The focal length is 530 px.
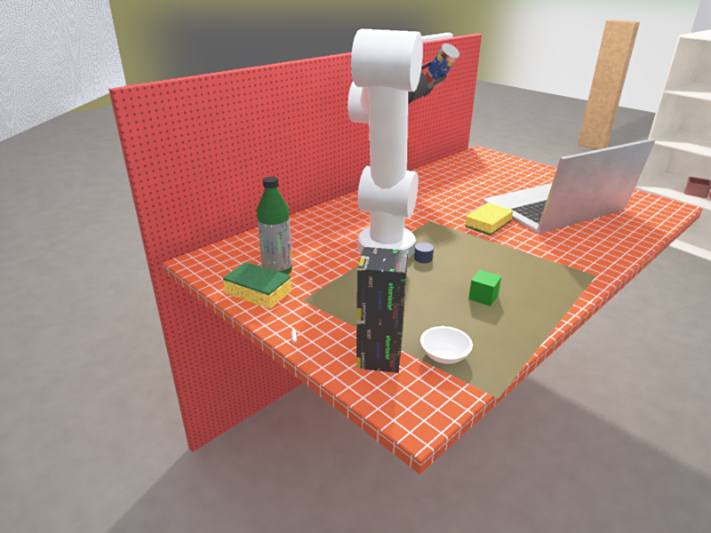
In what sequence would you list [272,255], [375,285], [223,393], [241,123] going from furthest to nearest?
[223,393], [241,123], [272,255], [375,285]

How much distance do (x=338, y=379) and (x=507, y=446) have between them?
89.0cm

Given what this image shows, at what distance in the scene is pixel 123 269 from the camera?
2.337m

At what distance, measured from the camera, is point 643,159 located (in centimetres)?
130.2

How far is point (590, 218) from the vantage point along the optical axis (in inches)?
52.87

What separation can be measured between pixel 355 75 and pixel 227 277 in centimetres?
44.5

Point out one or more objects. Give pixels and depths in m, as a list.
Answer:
- sponge [489, 218]: 1.274 m
- cube [484, 288]: 1.002 m
- laptop [580, 188]: 1.249 m
- cylinder [424, 252]: 1.137 m

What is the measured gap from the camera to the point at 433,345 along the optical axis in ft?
2.957

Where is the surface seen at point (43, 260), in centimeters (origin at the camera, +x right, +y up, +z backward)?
(-141.8, 2.6, -239.8)

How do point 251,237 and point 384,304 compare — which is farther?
point 251,237

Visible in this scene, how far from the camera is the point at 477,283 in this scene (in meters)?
1.006

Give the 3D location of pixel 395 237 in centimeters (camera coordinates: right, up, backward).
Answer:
(8.8, 6.3, -114.8)

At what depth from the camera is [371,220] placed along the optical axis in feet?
3.763

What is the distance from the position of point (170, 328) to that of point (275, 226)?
1.438 feet

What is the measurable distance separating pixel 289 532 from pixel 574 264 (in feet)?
3.027

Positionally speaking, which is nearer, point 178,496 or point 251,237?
point 251,237

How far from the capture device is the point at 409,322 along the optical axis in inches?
38.01

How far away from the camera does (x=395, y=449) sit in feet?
2.425
